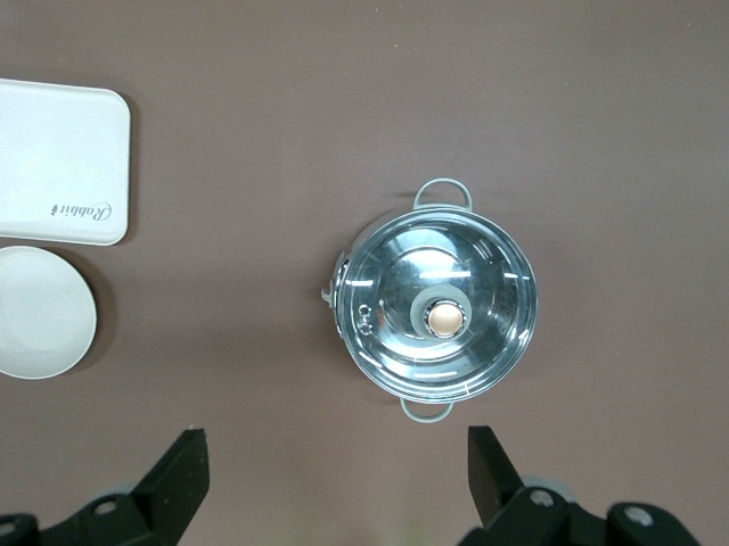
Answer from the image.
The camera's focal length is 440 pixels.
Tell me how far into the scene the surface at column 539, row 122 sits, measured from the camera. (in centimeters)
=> Approx. 63.3 cm.
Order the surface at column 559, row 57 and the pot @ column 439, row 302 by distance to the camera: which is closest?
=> The pot @ column 439, row 302.
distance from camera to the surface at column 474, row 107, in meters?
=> Approx. 0.629 m.
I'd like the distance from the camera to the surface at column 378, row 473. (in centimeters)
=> Approx. 70.0 cm.
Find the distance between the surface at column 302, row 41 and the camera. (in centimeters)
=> Approx. 61.6 cm.
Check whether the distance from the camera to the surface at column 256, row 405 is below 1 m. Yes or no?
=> Yes.
